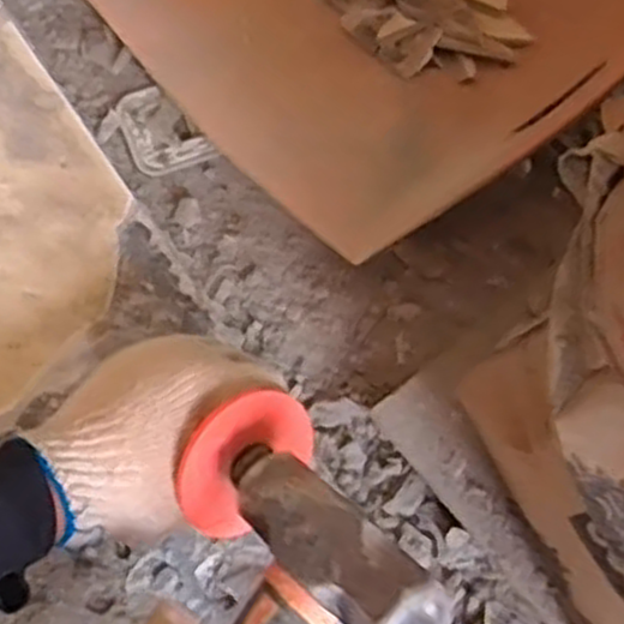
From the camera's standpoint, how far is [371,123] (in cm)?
76.4

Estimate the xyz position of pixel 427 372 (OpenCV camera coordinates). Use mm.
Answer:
(81, 42, 666)

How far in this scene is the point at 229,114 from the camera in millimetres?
756

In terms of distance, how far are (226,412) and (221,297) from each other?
253 mm

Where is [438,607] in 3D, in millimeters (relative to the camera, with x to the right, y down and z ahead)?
(48, 114, 373)

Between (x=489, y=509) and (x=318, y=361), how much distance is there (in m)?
0.154

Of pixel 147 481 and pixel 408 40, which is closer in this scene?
pixel 147 481

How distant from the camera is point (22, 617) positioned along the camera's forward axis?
53.2 cm

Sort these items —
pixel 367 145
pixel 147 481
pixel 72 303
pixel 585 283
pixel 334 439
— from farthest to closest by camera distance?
pixel 367 145
pixel 334 439
pixel 72 303
pixel 147 481
pixel 585 283

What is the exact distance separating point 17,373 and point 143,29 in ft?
1.138

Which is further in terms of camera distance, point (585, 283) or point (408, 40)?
point (408, 40)

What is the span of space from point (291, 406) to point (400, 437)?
0.579ft

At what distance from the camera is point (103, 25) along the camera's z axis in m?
0.799

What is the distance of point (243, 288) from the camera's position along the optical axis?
70.0 centimetres

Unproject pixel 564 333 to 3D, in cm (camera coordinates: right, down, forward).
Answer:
(11.0, 0.9, 41.7)

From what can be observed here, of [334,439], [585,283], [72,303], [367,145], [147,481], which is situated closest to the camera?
[585,283]

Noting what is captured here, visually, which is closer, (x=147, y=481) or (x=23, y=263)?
(x=147, y=481)

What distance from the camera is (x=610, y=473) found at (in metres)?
0.403

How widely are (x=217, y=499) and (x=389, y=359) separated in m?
0.259

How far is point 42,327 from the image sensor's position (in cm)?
58.6

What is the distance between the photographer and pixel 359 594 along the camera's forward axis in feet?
1.218

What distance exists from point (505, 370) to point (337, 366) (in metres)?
0.153

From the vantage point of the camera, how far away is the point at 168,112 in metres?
0.754
